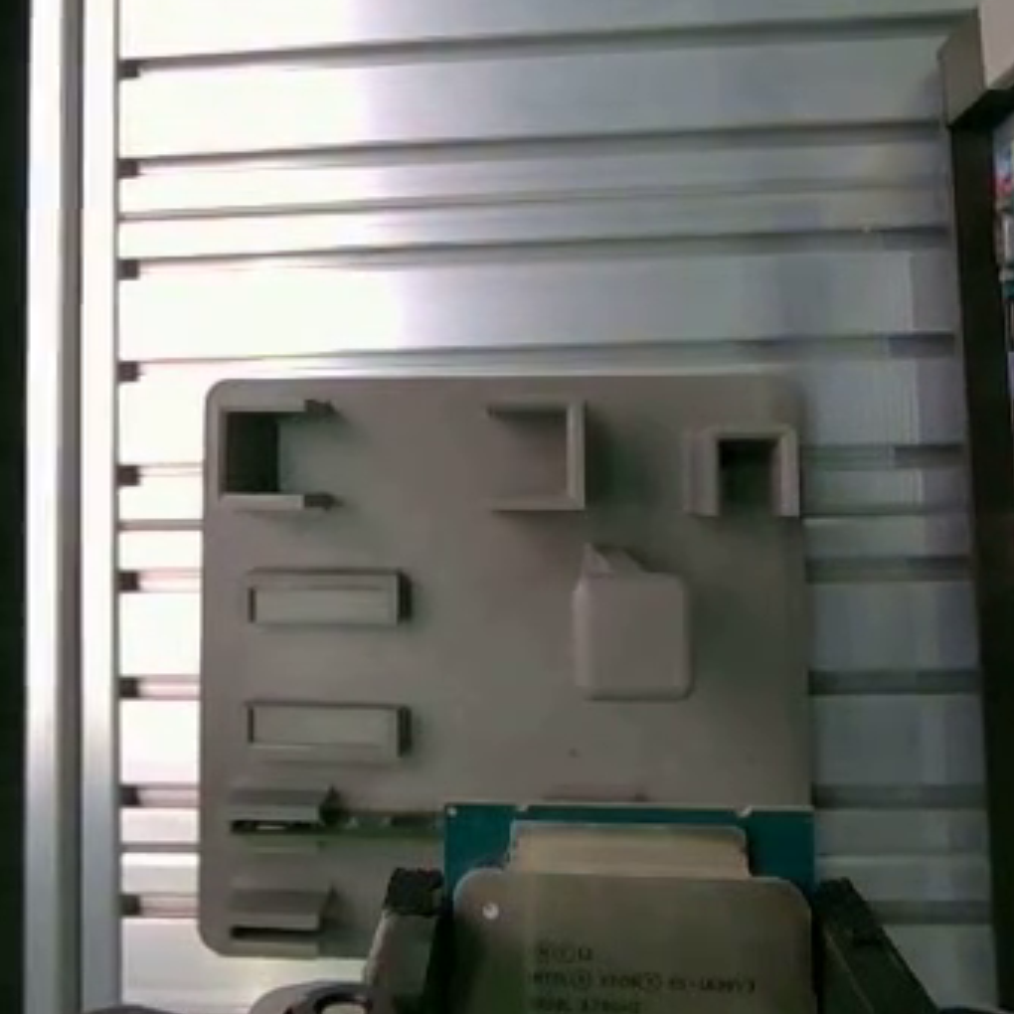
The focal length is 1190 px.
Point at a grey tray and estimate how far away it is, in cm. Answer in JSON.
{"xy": [505, 591], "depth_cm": 42.6}
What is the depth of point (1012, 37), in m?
0.354
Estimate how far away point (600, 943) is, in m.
0.137
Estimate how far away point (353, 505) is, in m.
0.431
